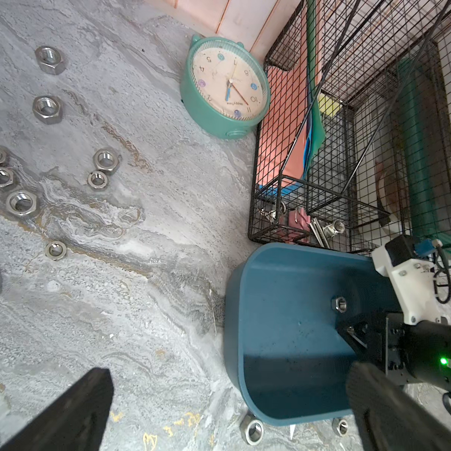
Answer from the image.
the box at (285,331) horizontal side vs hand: right
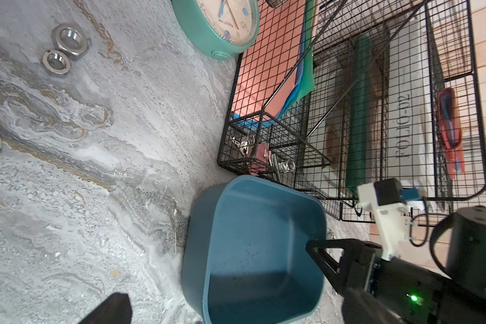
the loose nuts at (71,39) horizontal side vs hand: left
